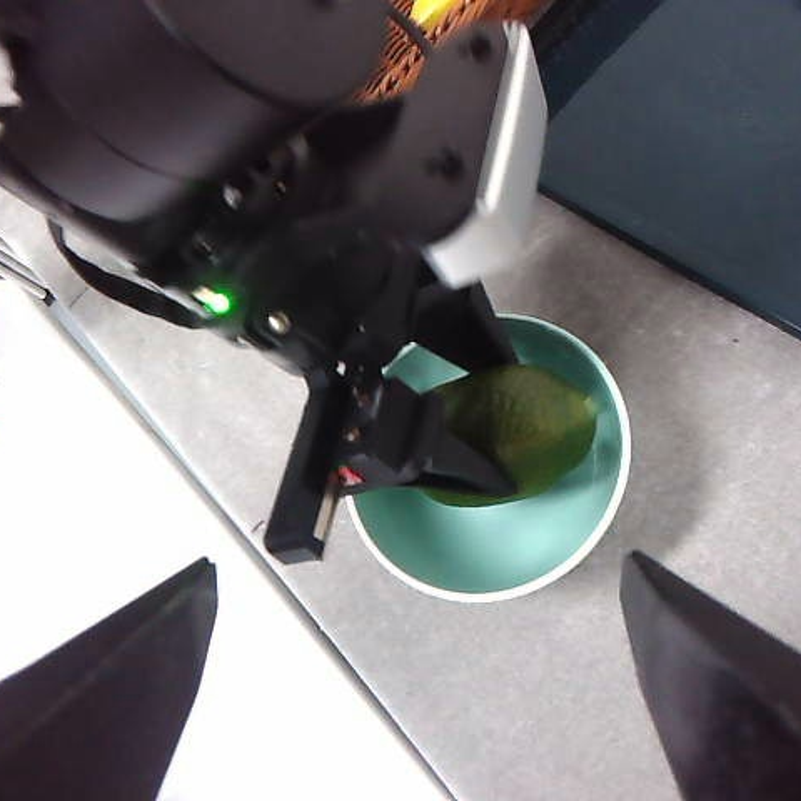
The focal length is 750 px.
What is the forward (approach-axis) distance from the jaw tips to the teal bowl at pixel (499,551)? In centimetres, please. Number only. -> 18
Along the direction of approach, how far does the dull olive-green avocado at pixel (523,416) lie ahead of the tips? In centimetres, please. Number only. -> 15
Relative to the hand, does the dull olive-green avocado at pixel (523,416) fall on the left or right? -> right
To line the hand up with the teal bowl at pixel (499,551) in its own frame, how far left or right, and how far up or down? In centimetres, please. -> 4 to the right, 11 down
